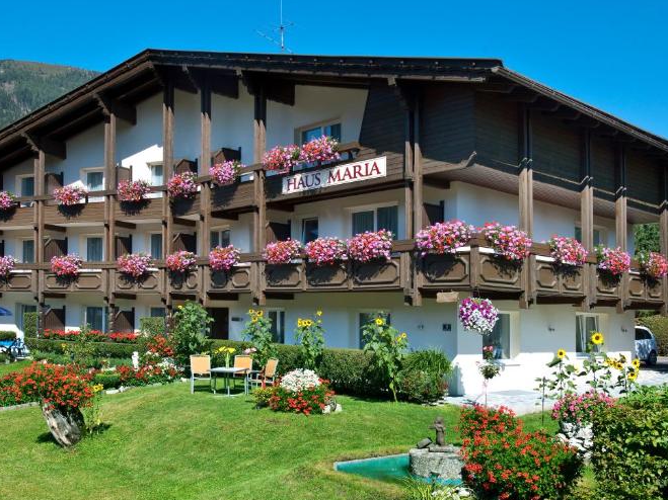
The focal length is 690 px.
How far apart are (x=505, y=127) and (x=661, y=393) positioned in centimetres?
1304

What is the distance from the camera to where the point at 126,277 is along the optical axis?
29955 mm

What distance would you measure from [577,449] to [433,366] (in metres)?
8.79

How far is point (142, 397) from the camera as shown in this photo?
61.6ft

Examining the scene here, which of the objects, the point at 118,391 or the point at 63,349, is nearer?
the point at 118,391

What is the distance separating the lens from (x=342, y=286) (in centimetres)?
2130

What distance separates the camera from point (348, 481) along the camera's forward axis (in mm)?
9942

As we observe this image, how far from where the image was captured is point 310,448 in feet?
41.7

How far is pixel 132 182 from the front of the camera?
30.3 meters

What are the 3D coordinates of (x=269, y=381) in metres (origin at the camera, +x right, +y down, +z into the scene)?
(-1.78, 3.60, 18.64)

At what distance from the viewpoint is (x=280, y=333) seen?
25995 millimetres

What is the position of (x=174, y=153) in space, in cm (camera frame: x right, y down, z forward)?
(-713, -433, 3065)

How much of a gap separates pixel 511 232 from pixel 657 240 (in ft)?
117

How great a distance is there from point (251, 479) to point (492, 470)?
13.8 ft

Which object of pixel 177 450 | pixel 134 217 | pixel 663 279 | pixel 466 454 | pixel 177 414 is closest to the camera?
pixel 466 454

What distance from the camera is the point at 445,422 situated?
50.1 ft

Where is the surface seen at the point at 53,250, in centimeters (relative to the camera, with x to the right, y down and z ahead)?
(-1421, 3, 3431)

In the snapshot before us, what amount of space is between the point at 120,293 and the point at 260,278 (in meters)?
9.95

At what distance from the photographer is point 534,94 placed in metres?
19.7

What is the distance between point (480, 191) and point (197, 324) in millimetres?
10355

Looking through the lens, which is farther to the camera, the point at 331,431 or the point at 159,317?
the point at 159,317

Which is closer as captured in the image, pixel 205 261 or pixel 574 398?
pixel 574 398

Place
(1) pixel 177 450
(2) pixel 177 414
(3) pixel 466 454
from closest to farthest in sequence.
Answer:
(3) pixel 466 454
(1) pixel 177 450
(2) pixel 177 414
